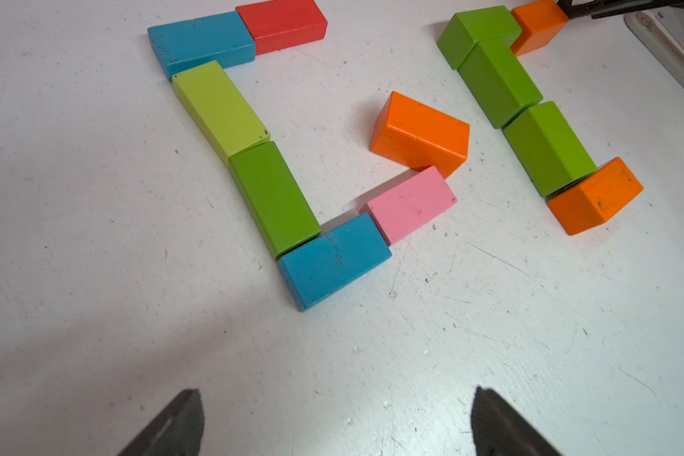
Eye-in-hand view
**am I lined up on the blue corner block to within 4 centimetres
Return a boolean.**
true

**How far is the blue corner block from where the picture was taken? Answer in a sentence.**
Its depth is about 18.7 centimetres.

